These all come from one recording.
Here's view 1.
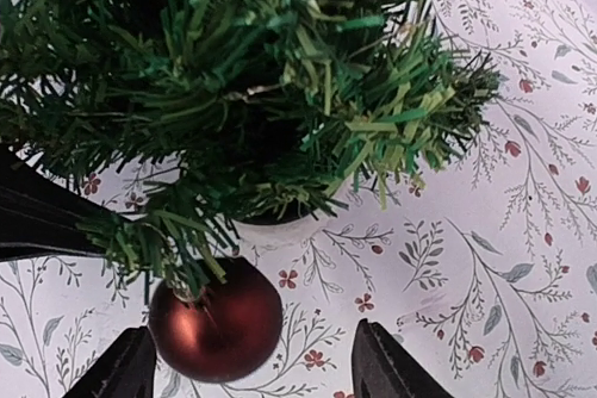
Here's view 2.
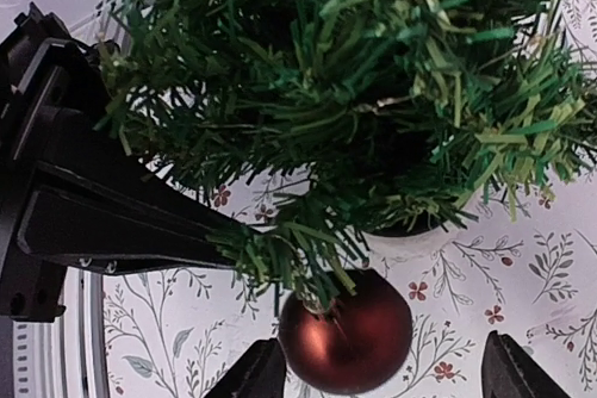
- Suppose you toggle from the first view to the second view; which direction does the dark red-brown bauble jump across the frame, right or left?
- right
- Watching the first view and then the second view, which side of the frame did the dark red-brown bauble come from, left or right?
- left
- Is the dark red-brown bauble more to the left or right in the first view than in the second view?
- left
